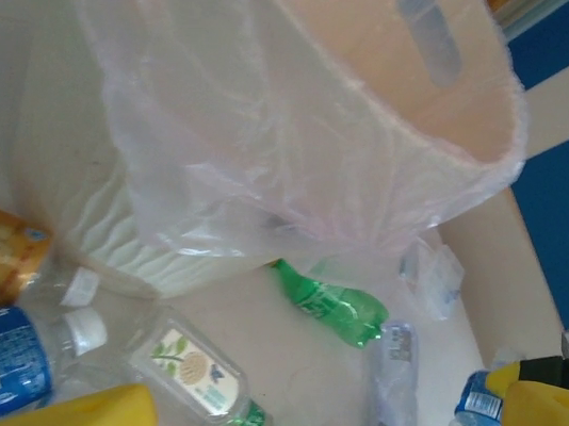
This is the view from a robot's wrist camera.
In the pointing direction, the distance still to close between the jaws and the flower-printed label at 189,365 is 171 mm.
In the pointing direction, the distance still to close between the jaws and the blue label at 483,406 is 221 mm.
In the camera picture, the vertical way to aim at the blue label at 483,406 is down.
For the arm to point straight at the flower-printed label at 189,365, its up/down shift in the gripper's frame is 140 mm down.
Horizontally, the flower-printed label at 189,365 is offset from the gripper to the left.
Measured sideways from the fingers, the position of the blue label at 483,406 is 149 mm to the right.
